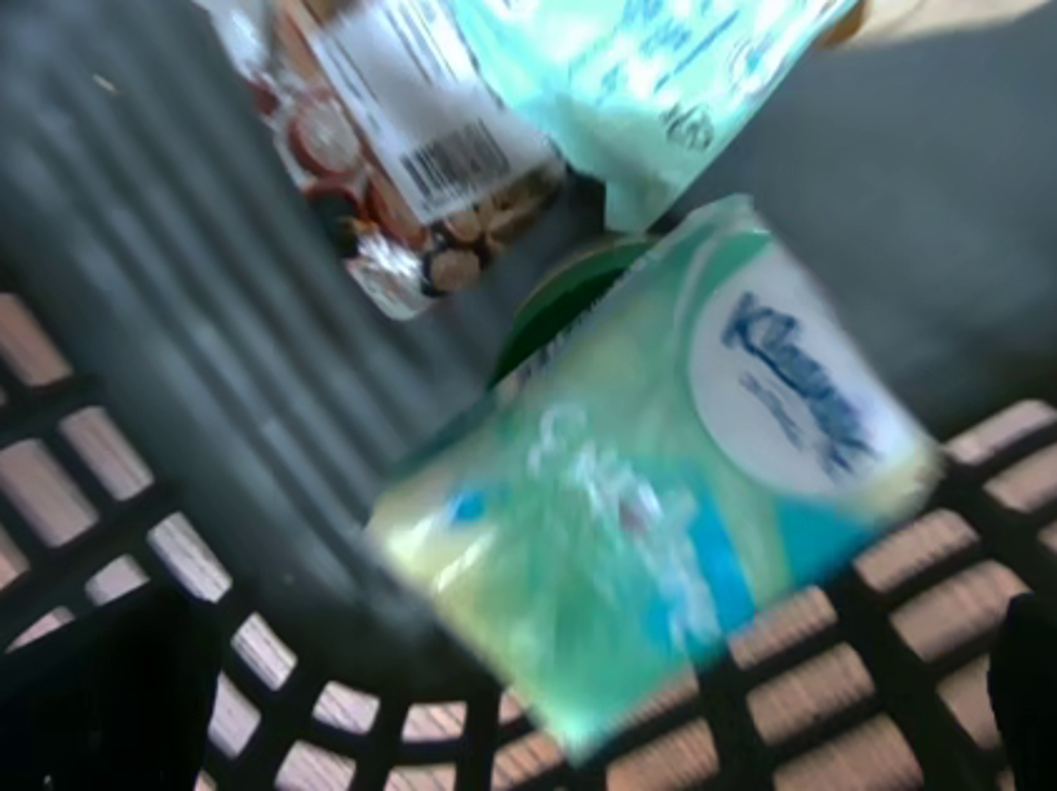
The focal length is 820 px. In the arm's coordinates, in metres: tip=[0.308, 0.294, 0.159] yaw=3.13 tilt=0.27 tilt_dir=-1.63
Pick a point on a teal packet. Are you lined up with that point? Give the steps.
Teal packet: at (685, 461)
Spot straight below the gripper: (587, 545)
Offset right in the image ~ 0.014 m
Offset up in the image ~ 0.012 m
Image right, in the arm's axes = (cos(yaw), sin(yaw)) = (cos(3.13), sin(3.13)) = (-1.000, 0.012)
Image up, in the arm's axes = (-sin(yaw), cos(yaw)) = (-0.012, -1.000)
Move = offset right * image right + offset up * image up = 0.014 * (-1.000, 0.012) + 0.012 * (-0.012, -1.000) = (-0.014, -0.012) m
New position = tip + move = (0.308, 0.294) + (-0.014, -0.012) = (0.294, 0.282) m
Distance to move = sqrt((-0.014)**2 + (-0.012)**2) = 0.018 m
Lined up (within 0.02 m)? 0.018 < 0.02, so yes
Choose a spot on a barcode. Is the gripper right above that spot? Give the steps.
Barcode: at (462, 161)
Spot straight below the gripper: (587, 545)
Offset right in the image ~ -0.030 m
Offset up in the image ~ 0.057 m
Image right, in the arm's axes = (cos(yaw), sin(yaw)) = (cos(3.13), sin(3.13)) = (-1.000, 0.012)
Image up, in the arm's axes = (-sin(yaw), cos(yaw)) = (-0.012, -1.000)
Move = offset right * image right + offset up * image up = -0.030 * (-1.000, 0.012) + 0.057 * (-0.012, -1.000) = (0.029, -0.057) m
New position = tip + move = (0.308, 0.294) + (0.029, -0.057) = (0.337, 0.237) m
Distance to move = sqrt(0.029**2 + (-0.057)**2) = 0.064 m
Lined up (within 0.02 m)? 0.064 >= 0.02, so no
